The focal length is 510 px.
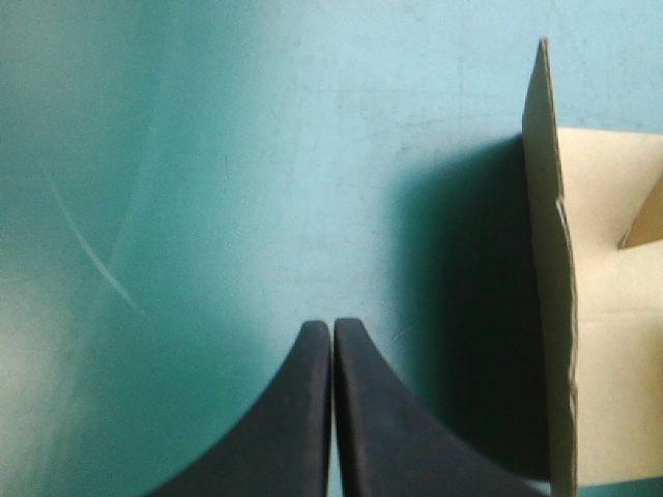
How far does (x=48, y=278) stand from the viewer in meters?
0.22

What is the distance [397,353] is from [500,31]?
0.632 ft

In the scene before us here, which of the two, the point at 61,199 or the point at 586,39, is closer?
the point at 61,199

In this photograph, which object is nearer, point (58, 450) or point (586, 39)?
point (58, 450)

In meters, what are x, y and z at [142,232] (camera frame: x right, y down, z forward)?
(-0.084, 0.004, 0.234)

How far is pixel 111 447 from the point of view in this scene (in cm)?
21.5

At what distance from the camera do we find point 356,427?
75mm

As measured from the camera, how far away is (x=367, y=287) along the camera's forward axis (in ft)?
0.83

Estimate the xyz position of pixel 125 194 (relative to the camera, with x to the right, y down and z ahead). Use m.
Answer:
(-0.092, -0.013, 0.236)

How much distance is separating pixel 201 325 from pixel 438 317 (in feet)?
0.38

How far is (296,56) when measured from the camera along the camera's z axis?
268mm

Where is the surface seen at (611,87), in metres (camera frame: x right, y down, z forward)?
(0.168, -0.081, 0.307)

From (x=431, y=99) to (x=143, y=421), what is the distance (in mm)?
212

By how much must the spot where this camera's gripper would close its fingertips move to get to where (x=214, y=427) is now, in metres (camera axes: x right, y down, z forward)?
(-0.051, 0.058, 0.105)

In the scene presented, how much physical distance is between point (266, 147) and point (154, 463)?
150mm

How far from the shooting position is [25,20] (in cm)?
24.2

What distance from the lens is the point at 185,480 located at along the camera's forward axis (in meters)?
0.06

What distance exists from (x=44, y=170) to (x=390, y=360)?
0.594 ft

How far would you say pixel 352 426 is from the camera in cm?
7.6

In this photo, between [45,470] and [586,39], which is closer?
[45,470]

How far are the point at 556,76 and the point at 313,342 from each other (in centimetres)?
26.4

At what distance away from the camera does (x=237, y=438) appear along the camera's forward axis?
0.235 feet

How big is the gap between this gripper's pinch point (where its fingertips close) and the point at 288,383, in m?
0.03

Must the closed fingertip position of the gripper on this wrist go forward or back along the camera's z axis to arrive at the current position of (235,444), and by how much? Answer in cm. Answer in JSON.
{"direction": "back", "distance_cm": 5.0}

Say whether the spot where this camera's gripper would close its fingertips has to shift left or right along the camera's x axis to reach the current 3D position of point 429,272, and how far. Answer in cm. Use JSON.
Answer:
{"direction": "right", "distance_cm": 5.0}
